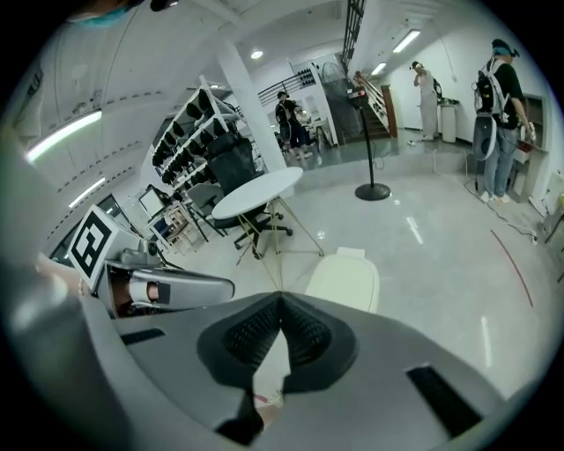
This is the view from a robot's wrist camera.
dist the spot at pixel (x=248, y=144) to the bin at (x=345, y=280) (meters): 1.366
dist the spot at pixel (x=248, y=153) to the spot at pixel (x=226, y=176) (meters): 0.327
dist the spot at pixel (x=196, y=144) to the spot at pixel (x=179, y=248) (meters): 1.907
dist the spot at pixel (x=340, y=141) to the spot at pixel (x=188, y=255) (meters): 4.005
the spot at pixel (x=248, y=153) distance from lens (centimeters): 118.4
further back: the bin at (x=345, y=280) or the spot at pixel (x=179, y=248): spot at pixel (x=179, y=248)
